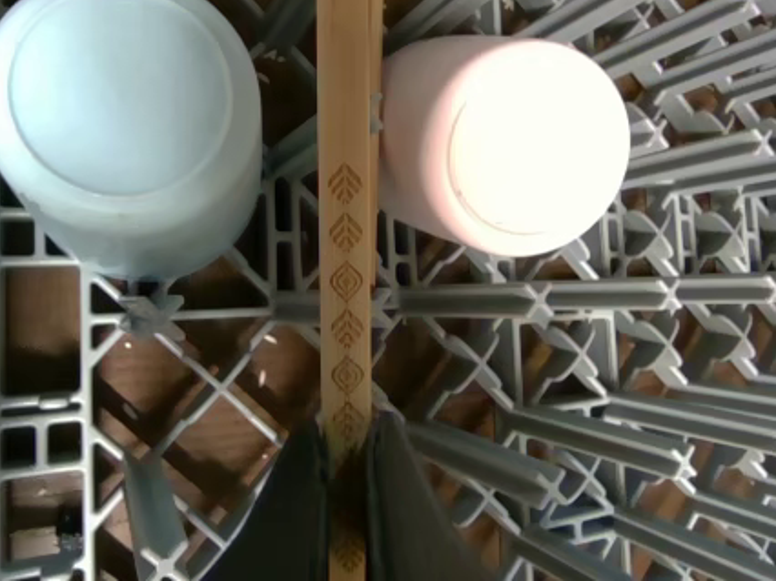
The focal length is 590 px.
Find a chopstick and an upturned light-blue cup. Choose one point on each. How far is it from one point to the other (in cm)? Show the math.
Chopstick: at (345, 199), depth ≈ 8.5 cm
Upturned light-blue cup: at (119, 99), depth ≈ 11.9 cm
Offset in the image plane ≈ 5.0 cm
Depth offset = 11.9 - 8.5 = 3.4 cm
Distance = sqrt(offset in the image plane^2 + depth offset^2) = sqrt(5.0^2 + 3.4^2) = 6.0 cm
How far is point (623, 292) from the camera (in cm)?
20.1
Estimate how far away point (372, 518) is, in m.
0.068
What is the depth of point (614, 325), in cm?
28.2
